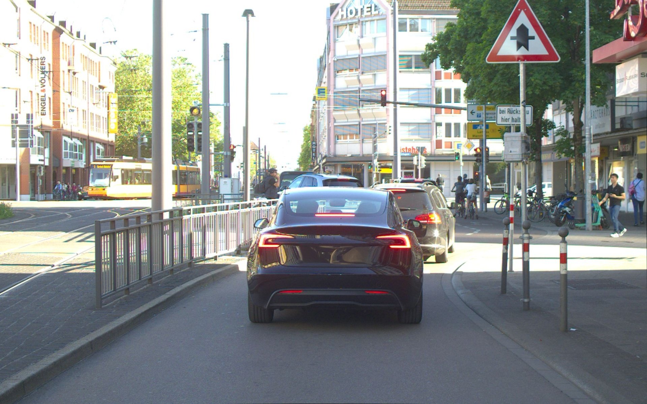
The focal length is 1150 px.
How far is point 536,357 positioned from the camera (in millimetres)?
10149

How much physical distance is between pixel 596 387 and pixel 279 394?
2.32 metres

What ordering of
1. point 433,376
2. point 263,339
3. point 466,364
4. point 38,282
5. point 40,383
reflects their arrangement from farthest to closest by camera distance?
point 38,282 > point 263,339 > point 466,364 > point 433,376 > point 40,383

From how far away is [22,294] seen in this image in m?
14.4

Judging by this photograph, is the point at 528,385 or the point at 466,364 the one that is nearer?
the point at 528,385

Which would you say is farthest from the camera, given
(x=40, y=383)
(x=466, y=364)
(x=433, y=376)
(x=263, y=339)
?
(x=263, y=339)

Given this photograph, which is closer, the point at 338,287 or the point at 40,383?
the point at 40,383

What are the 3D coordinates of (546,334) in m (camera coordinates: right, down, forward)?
(2.18, 1.32, 11.16)

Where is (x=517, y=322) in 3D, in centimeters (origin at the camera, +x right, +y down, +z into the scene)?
(209, 132, 1233)

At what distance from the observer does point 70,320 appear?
1155cm

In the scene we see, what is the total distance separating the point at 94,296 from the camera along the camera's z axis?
14.0 metres

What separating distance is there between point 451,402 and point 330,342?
10.0ft

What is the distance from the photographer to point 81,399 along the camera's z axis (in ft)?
26.7

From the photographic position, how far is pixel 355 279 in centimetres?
1128

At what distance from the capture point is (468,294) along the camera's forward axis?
15434 millimetres

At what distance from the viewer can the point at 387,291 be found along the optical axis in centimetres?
1133

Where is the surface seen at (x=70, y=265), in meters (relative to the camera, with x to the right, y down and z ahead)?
(-4.12, 1.11, 18.94)

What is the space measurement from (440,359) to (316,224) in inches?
88.0

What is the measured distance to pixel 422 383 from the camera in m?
8.77

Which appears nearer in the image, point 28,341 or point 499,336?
point 28,341

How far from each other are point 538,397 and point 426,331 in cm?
343

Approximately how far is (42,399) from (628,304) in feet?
25.9

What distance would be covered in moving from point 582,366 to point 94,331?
14.6ft
